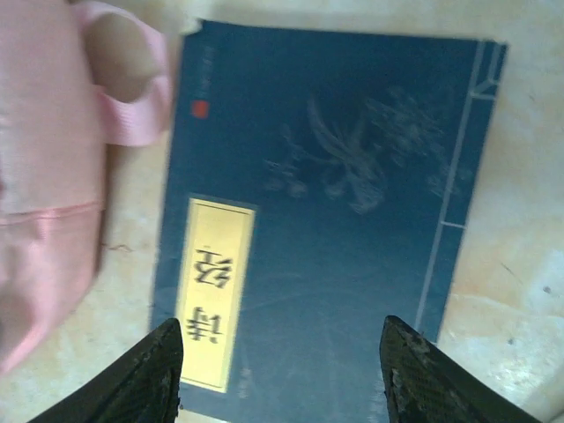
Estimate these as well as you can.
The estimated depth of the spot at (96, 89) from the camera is 16 cm.
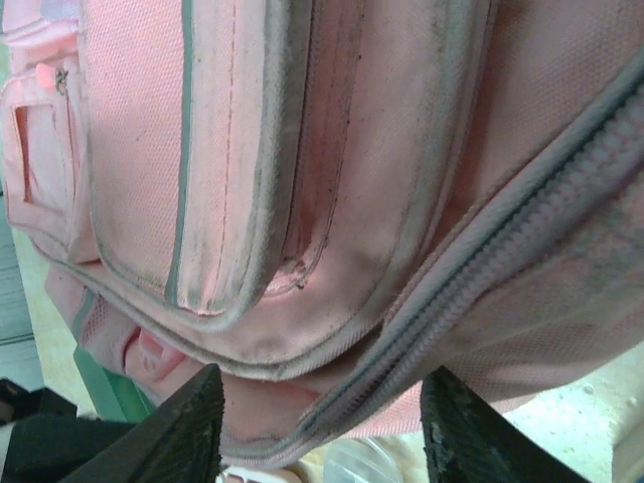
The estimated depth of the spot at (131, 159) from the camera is 19 cm.
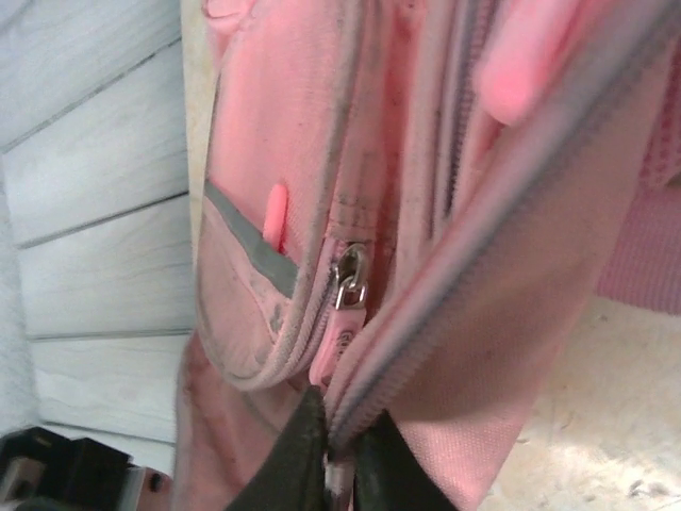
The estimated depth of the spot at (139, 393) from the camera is 67 cm.
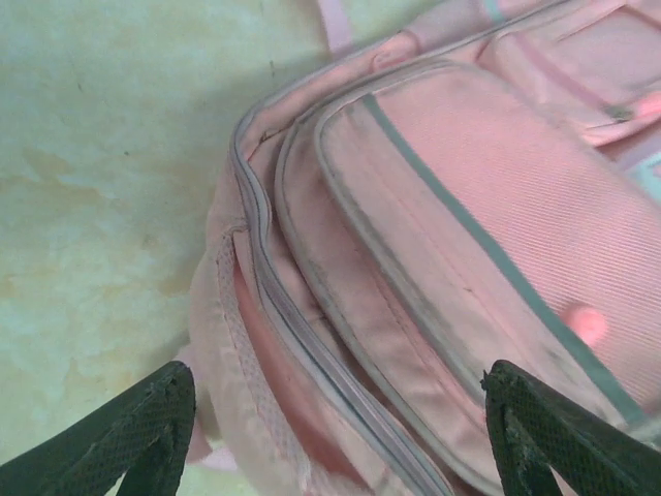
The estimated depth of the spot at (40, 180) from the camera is 23 cm.
